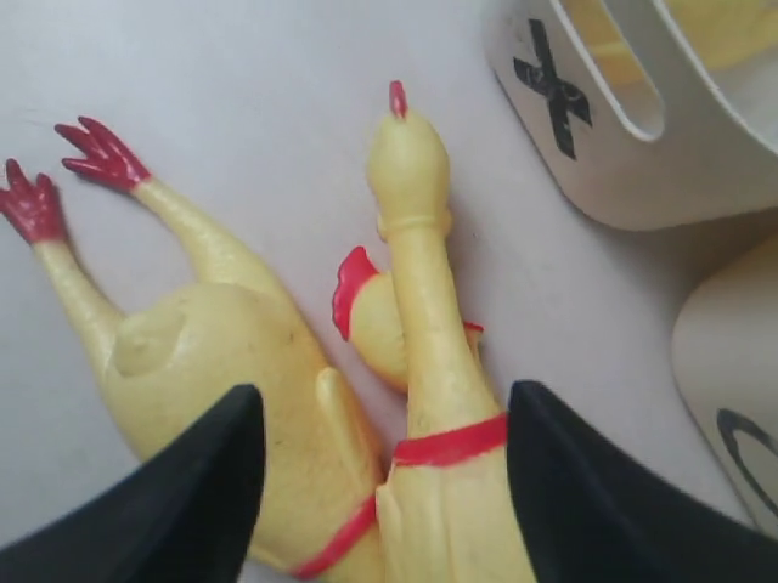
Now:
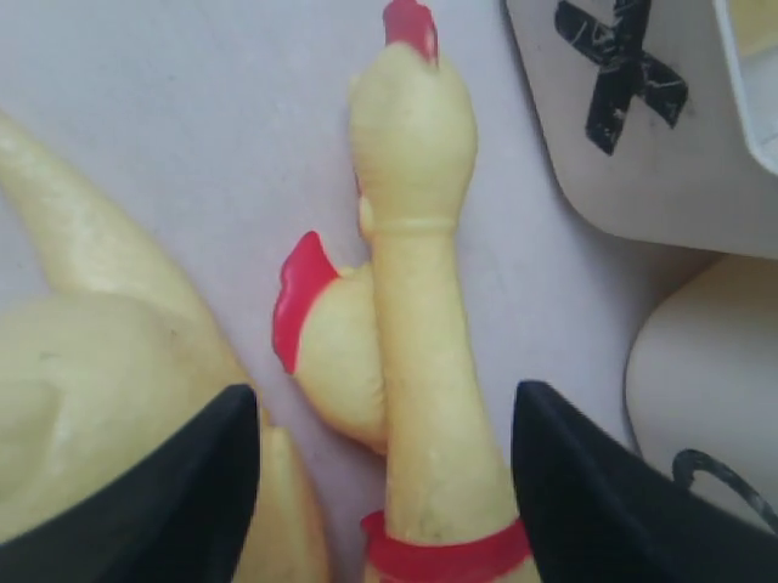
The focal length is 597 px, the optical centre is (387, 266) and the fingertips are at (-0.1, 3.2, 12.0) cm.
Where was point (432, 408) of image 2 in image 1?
[426, 345]
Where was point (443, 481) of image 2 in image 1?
[432, 392]
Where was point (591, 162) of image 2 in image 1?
[570, 170]
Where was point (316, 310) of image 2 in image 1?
[361, 295]
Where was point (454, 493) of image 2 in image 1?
[439, 399]
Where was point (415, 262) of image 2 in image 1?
[407, 248]
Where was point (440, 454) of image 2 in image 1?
[431, 375]
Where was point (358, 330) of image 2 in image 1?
[387, 305]
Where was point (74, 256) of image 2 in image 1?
[210, 267]
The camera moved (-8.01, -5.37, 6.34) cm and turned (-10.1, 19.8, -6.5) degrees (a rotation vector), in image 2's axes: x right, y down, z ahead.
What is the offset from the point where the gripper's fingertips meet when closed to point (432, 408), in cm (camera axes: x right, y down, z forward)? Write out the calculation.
In image 1: (426, 345)
Lens distortion: small
Corrected for the turn = (426, 345) rotated by (10.1, -19.8, 6.5) degrees = (212, 231)
Shift in x = 212 - 432 = -220 px
Pixels from centre = 212 - 387 = -175 px
Depth = (focal length × move right - pixels from centre × move ahead) / shift = (597 × (-8.01) - (-175) × 6.34) / (-220) = (-4781.97 - (-1109.5)) / (-220) = -3672.47 / (-220) = 16.7 cm
Right of the camera = (x - centre x) × depth / focal length = (432 - 387) × 16.7 / 597 = 1.3 cm
Down from the camera = (y - centre y) × depth / focal length = (408 - 266) × 16.7 / 597 = 4.0 cm
From the fingertips = (right, down, depth) - fingertips = (1.3, 4.0, 16.7) - (-0.1, 3.2, 12.0) = (1.4, 0.8, 4.7) cm
If I closed now, would that point be between the fingertips? no
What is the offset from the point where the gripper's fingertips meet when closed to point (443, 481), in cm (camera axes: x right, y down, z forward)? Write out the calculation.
In image 1: (432, 392)
Lens distortion: small
Corrected for the turn = (432, 392) rotated by (10.1, -19.8, 6.5) degrees = (214, 279)
Shift in x = 214 - 443 = -229 px
Pixels from centre = 214 - 387 = -173 px
Depth = (focal length × move right - pixels from centre × move ahead) / shift = (597 × (-8.01) - (-173) × 6.34) / (-229) = (-4781.97 - (-1096.82)) / (-229) = -3685.15 / (-229) = 16.1 cm
Right of the camera = (x - centre x) × depth / focal length = (443 - 387) × 16.1 / 597 = 1.5 cm
Down from the camera = (y - centre y) × depth / focal length = (481 - 266) × 16.1 / 597 = 5.8 cm
From the fingertips = (right, down, depth) - fingertips = (1.5, 5.8, 16.1) - (-0.1, 3.2, 12.0) = (1.6, 2.6, 4.1) cm
If I closed now, would that point be between the fingertips? no
